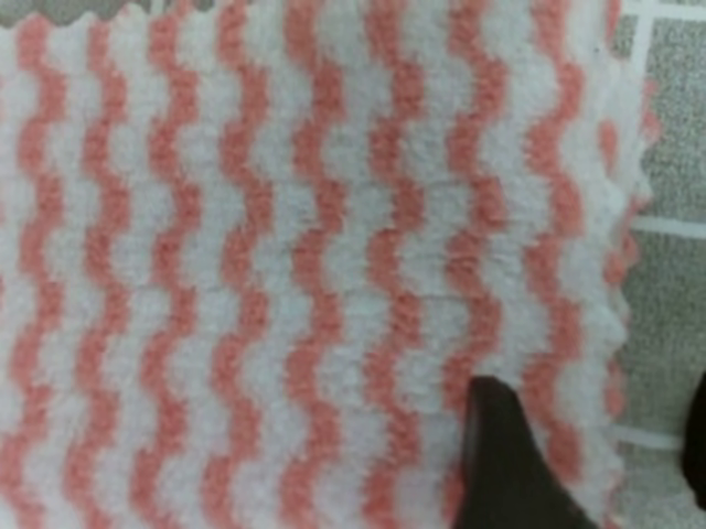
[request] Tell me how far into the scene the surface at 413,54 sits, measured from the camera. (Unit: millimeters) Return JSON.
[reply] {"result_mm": 134}
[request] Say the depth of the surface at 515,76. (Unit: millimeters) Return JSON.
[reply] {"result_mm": 126}
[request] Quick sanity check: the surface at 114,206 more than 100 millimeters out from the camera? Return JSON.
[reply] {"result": true}
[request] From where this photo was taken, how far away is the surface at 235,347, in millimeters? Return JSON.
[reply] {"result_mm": 140}
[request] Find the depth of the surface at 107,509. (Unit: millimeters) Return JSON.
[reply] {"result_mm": 144}
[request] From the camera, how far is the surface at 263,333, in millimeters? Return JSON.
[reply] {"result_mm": 139}
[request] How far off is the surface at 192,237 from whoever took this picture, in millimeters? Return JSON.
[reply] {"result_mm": 142}
